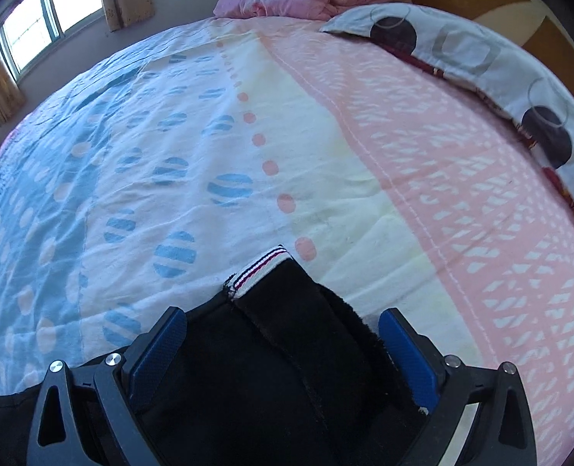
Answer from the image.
<question>What's the distance to pixel (254, 287) from the camera position?
A: 19.6 cm
B: 11.0 cm
C: 35.0 cm</question>
<answer>B</answer>
<question>Is pixel (181, 368) in excess of 20 cm from the lens?
A: No
B: Yes</question>
<answer>A</answer>
<question>How far off is pixel (254, 287) from pixel (242, 174)?
A: 4.9 cm
B: 12.3 cm
C: 7.8 cm</question>
<answer>C</answer>
<question>Figure out the depth difference between pixel (299, 114) and the closer pixel (242, 174)
A: 2.9 cm
B: 1.4 cm</question>
<answer>A</answer>
<question>So how far away from us is pixel (361, 180) in this picture?
A: 14.5 cm
B: 35.2 cm
C: 9.3 cm
D: 22.6 cm</question>
<answer>A</answer>
